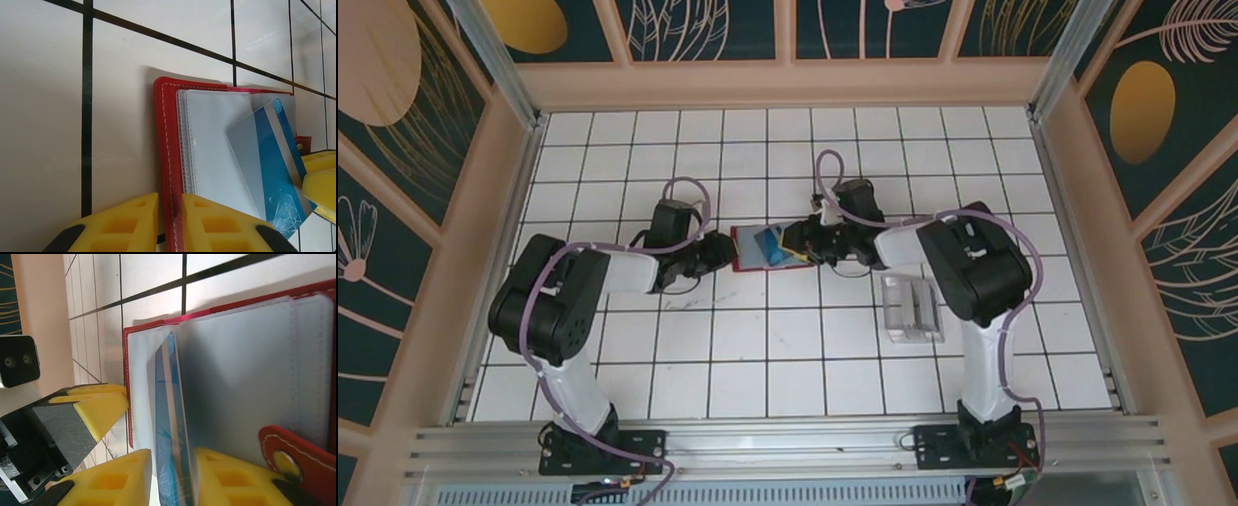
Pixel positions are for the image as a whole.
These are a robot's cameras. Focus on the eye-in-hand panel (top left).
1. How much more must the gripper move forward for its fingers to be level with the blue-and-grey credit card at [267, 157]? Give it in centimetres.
About 4.1 cm
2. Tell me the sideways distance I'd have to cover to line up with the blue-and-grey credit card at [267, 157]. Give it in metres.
0.063 m right
